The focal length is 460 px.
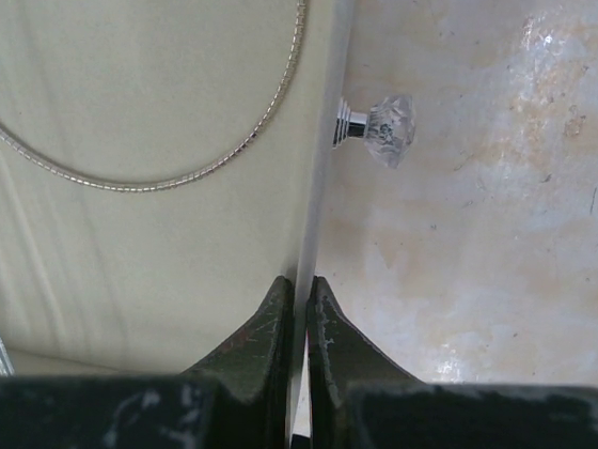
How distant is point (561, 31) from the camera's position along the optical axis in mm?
163

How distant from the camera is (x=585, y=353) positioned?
0.220 meters

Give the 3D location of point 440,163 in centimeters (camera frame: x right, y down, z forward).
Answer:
(6.0, -2.6, 19.4)

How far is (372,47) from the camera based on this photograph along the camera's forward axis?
0.590ft

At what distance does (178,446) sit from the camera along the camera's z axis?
3.0 cm

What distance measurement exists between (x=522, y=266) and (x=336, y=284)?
0.087 meters

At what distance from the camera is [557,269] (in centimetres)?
20.4

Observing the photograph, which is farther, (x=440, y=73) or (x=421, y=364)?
(x=421, y=364)

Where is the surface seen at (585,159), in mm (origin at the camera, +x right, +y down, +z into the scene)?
(116, -26, 181)

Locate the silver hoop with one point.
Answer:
(119, 186)

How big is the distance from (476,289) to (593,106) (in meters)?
0.093

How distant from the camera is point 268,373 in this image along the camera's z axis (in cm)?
7.5

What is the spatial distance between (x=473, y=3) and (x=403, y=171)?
6.9 centimetres

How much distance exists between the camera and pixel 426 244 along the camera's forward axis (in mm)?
212

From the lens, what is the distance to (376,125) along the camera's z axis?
19.2cm

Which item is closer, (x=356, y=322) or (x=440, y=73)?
(x=440, y=73)

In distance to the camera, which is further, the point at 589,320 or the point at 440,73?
the point at 589,320

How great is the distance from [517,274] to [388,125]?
0.302 feet
